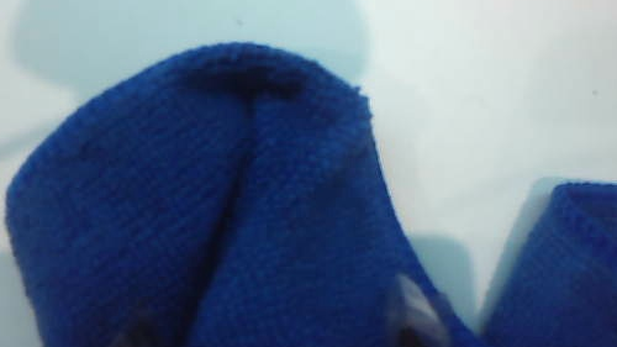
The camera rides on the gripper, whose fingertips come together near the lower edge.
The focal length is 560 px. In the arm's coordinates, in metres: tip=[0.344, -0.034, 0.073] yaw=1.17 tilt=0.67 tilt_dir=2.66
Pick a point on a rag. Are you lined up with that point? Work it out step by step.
Rag: at (231, 241)
Spot straight below the gripper: (272, 339)
Offset right in the image ≈ -0.009 m
Offset up in the image ≈ 0.016 m
Image right, in the arm's axes = (cos(yaw), sin(yaw)) = (cos(1.17), sin(1.17)) = (0.390, 0.921)
Image up, in the arm's axes = (-sin(yaw), cos(yaw)) = (-0.921, 0.390)
Move = offset right * image right + offset up * image up = -0.009 * (0.390, 0.921) + 0.016 * (-0.921, 0.390) = (-0.018, -0.002) m
New position = tip + move = (0.344, -0.034) + (-0.018, -0.002) = (0.326, -0.036) m
Length of the move = sqrt((-0.018)^2 + (-0.002)^2) = 0.018 m
Lined up (within 0.02 m)? 0.018 < 0.02, so yes
